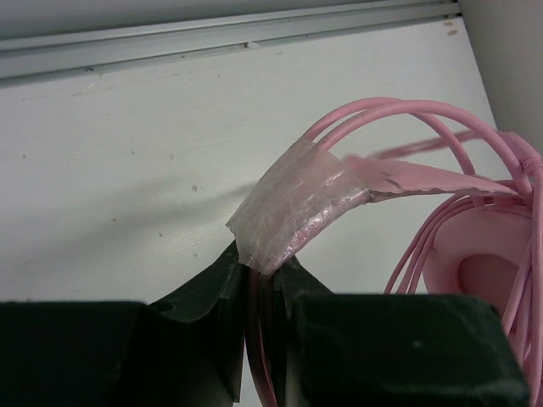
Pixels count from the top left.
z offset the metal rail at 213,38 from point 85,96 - 81mm.
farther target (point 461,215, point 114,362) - Point 461,215.
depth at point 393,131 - 557mm.
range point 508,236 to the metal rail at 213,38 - 435mm.
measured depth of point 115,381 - 33mm.
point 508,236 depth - 166mm.
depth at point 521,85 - 667mm.
